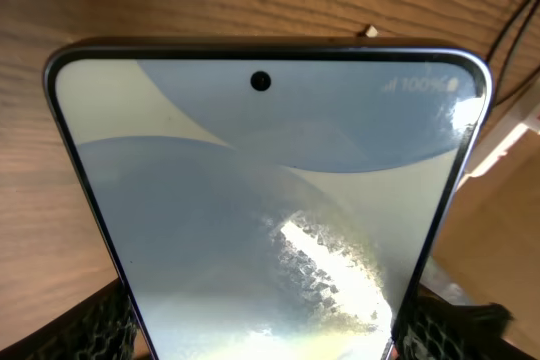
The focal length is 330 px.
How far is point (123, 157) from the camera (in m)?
0.062
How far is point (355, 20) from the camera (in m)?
0.198
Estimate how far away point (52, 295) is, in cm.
22.9
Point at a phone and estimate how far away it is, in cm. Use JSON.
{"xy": [269, 150], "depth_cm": 6.2}
